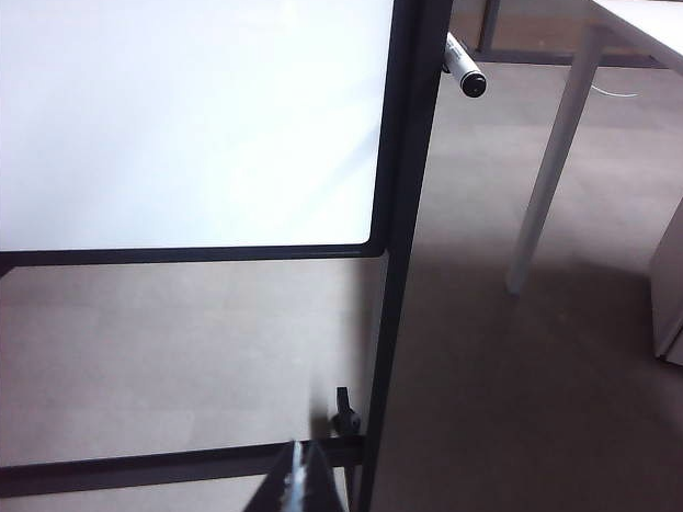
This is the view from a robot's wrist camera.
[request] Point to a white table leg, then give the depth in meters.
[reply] (547, 157), 1.2 meters
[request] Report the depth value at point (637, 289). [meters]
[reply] About 1.6 meters from the camera.
